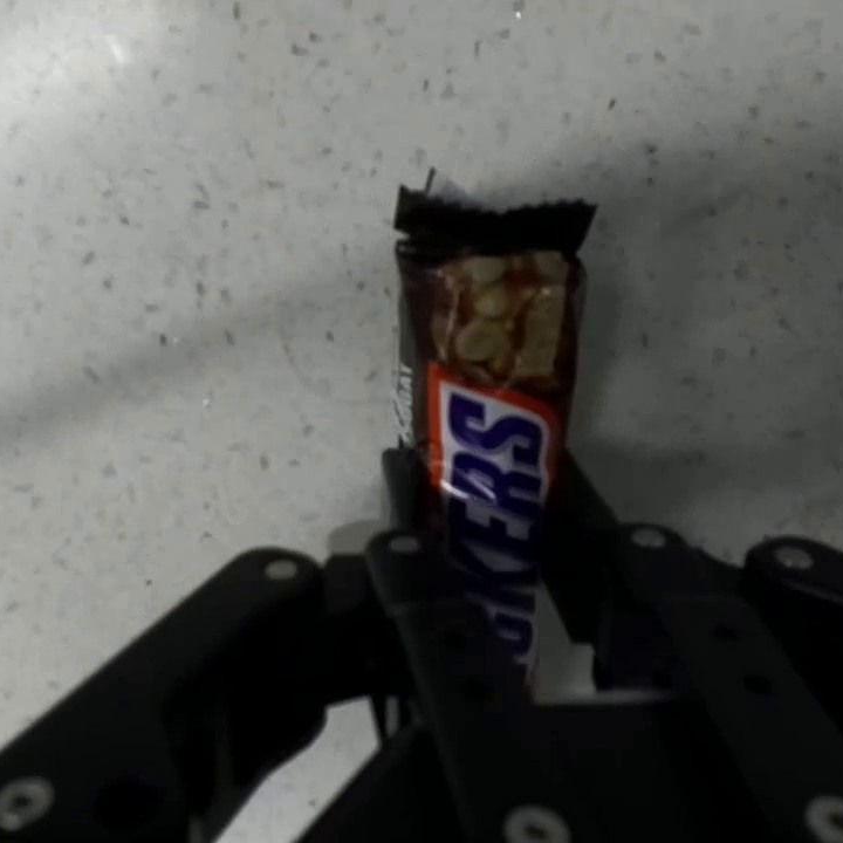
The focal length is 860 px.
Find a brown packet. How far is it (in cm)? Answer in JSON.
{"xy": [488, 265], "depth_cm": 14.2}
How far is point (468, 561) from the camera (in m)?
0.15
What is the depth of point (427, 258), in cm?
14.9
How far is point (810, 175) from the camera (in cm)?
17.1
